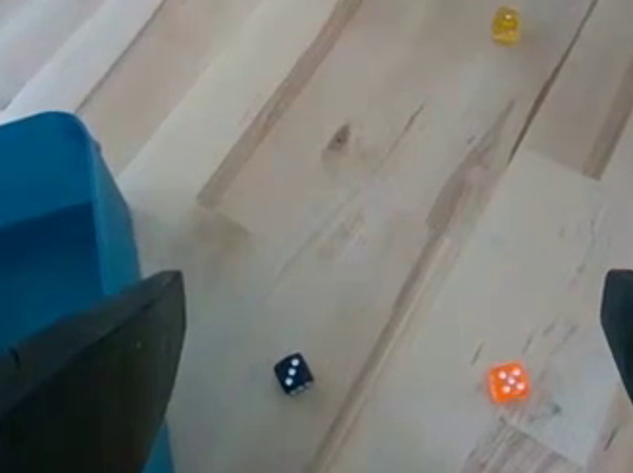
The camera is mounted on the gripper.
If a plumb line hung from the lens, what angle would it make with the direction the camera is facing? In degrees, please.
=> 21 deg.
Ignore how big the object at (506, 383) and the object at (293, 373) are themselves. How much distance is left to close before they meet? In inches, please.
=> 3.0 in.
